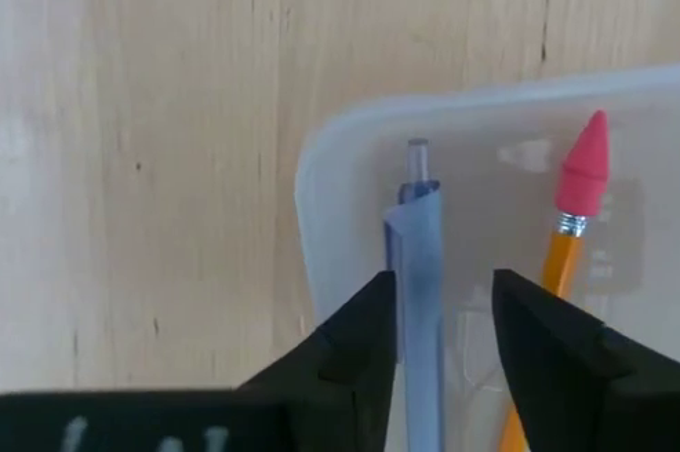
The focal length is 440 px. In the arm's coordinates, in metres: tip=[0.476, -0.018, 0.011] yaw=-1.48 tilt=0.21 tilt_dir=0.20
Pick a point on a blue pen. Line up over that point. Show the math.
Blue pen: at (418, 270)
Spot straight below the gripper: (443, 280)
Offset right in the picture ≈ -0.007 m
Offset up in the picture ≈ 0.003 m
Picture right, in the arm's axes = (cos(yaw), sin(yaw)) = (cos(-1.48), sin(-1.48)) = (0.091, -0.996)
Picture up, in the arm's axes = (-sin(yaw), cos(yaw)) = (0.996, 0.091)
Move = offset right × picture right + offset up × picture up = -0.007 × (0.091, -0.996) + 0.003 × (0.996, 0.091) = (0.002, 0.007) m
Target = tip + move = (0.476, -0.018) + (0.002, 0.007) = (0.478, -0.011) m
Length of the move = √(0.002² + 0.007²) = 0.007 m
Already lined up (within 0.02 m)? 0.007 < 0.02, so yes
